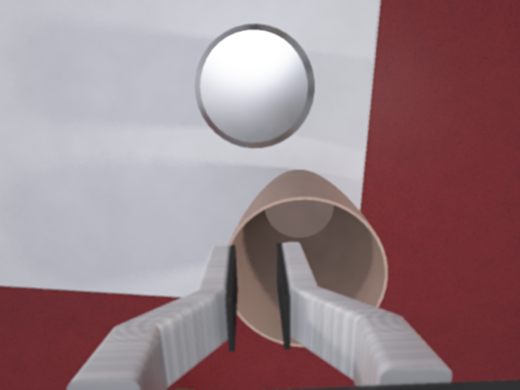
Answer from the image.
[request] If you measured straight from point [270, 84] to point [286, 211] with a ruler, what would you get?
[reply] 16.1 centimeters
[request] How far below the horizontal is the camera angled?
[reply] 74°
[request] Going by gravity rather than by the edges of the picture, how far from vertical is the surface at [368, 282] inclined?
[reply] 3°
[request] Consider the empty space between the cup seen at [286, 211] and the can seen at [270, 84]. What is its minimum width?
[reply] 2.7 centimeters
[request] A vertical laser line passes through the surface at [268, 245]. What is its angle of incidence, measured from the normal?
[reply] 82°
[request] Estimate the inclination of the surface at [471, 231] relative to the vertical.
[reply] 90°
